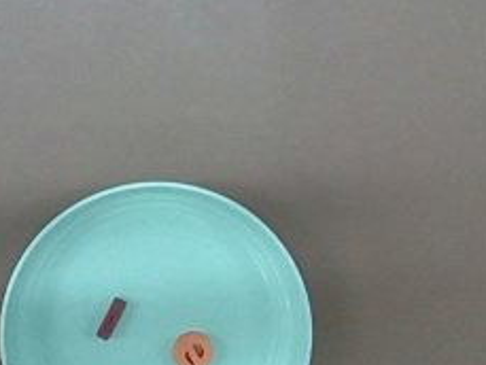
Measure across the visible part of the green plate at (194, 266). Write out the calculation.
Real size ~ 19.6 cm
Edges: (1, 335), (310, 335)
Apparent size = 310 - 1 = 309 px
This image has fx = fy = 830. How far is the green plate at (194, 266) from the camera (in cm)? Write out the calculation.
Depth = focal length * real size / apparent size = 830 * 19.6 / 309 = 52.6 cm
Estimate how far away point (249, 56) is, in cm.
53.6
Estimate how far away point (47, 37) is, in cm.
53.1
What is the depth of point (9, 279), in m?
0.538
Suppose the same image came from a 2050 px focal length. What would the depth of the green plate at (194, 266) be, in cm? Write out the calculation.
Depth = focal length * real size / apparent size = 2050 * 19.6 / 309 = 130.0 cm
